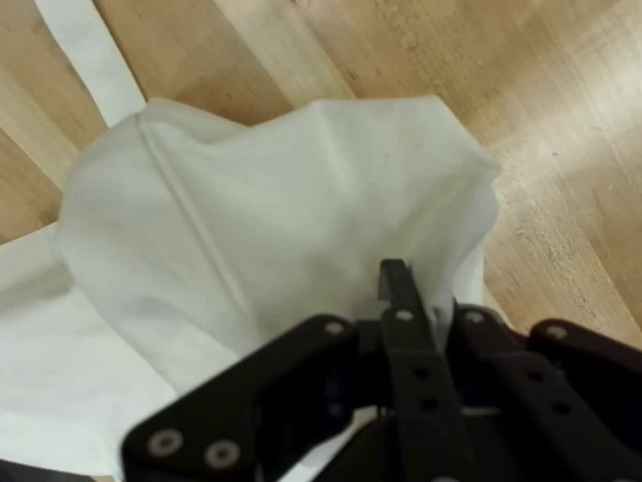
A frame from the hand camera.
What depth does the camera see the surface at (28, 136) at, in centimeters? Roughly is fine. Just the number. 26
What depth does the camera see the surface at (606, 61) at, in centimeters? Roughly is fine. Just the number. 20
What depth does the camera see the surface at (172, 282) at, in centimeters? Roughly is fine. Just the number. 20
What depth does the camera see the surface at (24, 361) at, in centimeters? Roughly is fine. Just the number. 30
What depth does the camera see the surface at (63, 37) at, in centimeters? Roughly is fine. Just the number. 23
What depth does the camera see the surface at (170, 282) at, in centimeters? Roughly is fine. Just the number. 20
